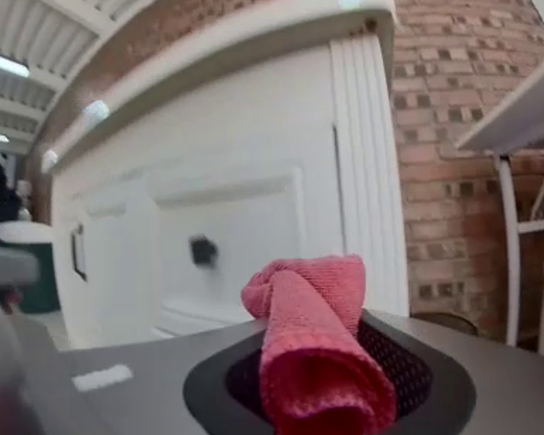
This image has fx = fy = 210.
Which one is farther, camera-wise: the point at (x=349, y=325) or the point at (x=259, y=74)?
Options: the point at (x=259, y=74) | the point at (x=349, y=325)
=> the point at (x=259, y=74)
which of the point at (x=500, y=60) and the point at (x=296, y=150) does the camera see from farther away
Options: the point at (x=500, y=60) | the point at (x=296, y=150)
=> the point at (x=500, y=60)
Camera-to-point at (x=533, y=133) range?
Options: 19.6 cm | 9.1 cm
=> 19.6 cm
Report the point-to-point distance between the point at (x=349, y=325) and the point at (x=392, y=304).
Options: 4.6 cm | 9.6 cm
=> 9.6 cm
Give me the direct distance from the point at (x=533, y=133) to the point at (x=500, y=60).
Options: 28.7 cm | 16.8 cm | 9.9 cm | 49.1 cm
=> 49.1 cm
